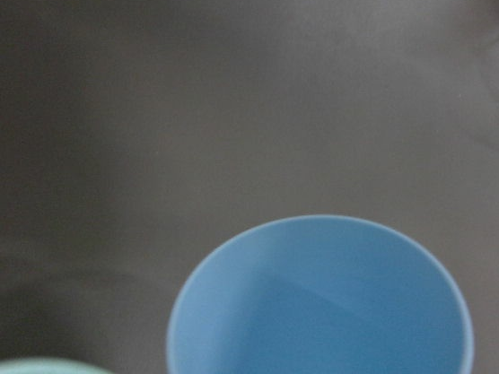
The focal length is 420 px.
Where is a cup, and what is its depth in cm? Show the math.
Position in the image: (318, 301)
Opposite edges: (179, 294), (461, 294)
Span in pixels = 461 − 179 = 282 px
Physical span ≈ 11.0 cm
Depth = focal length × physical span ÷ span in pixels = 420 × 11.0 ÷ 282 = 16.4 cm
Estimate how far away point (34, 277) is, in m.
0.19
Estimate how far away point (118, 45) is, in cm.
22.9
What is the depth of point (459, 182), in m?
0.38
